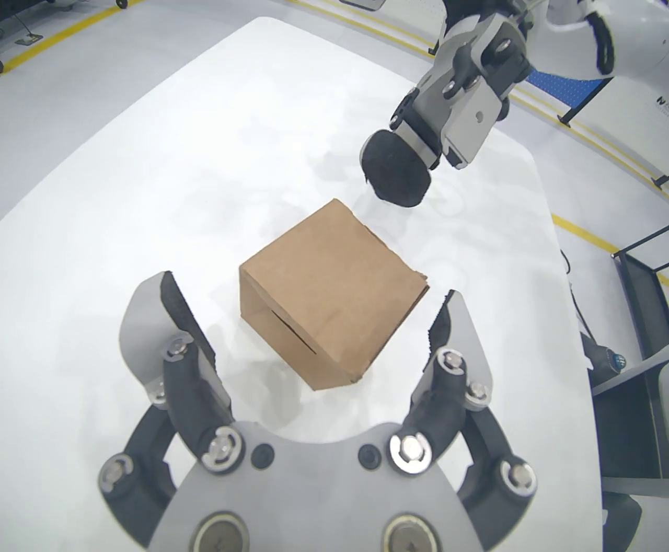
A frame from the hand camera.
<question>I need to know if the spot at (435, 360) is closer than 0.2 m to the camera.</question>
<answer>Yes</answer>
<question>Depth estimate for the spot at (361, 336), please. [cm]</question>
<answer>13.3 cm</answer>
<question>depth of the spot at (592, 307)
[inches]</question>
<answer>48.3 in</answer>
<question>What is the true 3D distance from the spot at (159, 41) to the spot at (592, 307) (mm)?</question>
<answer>2880 mm</answer>
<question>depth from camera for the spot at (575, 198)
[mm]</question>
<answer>1681 mm</answer>
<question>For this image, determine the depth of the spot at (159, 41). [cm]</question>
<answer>136.5 cm</answer>
